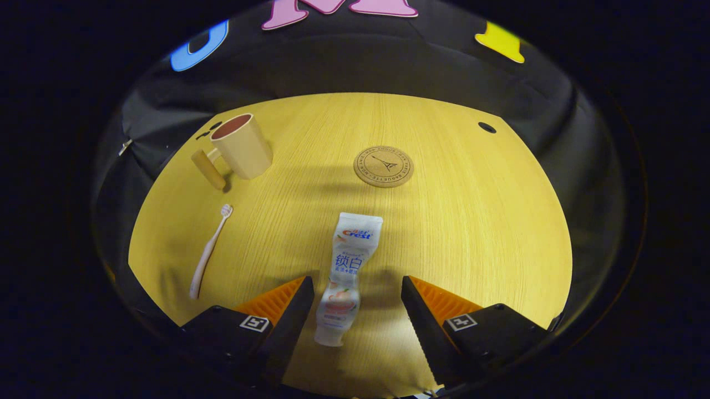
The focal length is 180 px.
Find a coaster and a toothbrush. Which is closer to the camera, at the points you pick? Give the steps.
Coaster: at (383, 164), depth ≈ 26.5 cm
Toothbrush: at (228, 208), depth ≈ 22.5 cm
Depths: 22.5 < 26.5
Answer: toothbrush
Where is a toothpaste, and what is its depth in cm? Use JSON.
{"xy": [356, 243], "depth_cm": 18.3}
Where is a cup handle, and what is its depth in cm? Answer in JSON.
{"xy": [218, 179], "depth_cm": 21.1}
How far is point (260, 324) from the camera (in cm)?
6.3
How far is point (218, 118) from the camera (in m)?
0.451
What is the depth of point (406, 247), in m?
0.195
